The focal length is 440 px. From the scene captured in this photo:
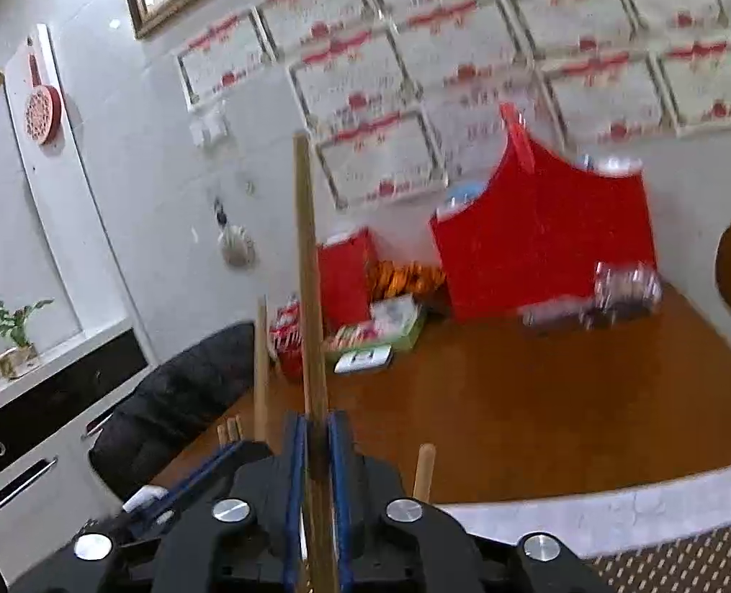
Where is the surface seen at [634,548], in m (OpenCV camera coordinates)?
(0.215, 0.189, 0.256)

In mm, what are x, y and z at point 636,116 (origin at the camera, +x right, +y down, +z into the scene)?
(585, -383, 762)

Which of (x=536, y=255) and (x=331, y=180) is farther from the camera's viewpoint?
(x=331, y=180)

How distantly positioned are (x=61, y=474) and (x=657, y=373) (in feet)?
4.619

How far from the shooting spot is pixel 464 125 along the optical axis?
2.933 feet

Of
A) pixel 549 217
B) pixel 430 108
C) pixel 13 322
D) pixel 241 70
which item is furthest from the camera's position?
pixel 13 322

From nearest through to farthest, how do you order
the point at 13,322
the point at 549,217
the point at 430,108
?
the point at 549,217 → the point at 430,108 → the point at 13,322

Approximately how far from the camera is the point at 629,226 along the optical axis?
2.211 ft

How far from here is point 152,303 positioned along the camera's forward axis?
134.5cm

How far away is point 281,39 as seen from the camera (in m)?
0.938

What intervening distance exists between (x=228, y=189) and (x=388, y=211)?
438 mm

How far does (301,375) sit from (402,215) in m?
0.436

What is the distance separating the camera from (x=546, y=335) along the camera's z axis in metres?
0.671

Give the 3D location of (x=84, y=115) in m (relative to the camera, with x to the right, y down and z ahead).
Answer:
(-0.920, -0.624, 1.181)

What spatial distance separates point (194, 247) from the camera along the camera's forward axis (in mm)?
1217

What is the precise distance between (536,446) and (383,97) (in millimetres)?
791

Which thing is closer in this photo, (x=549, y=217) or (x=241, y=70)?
(x=549, y=217)

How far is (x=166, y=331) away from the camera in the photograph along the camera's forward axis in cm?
136.4

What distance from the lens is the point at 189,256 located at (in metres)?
1.234

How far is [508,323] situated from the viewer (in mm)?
766

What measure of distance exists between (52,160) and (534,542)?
1.736m

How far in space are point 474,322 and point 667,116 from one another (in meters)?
0.636
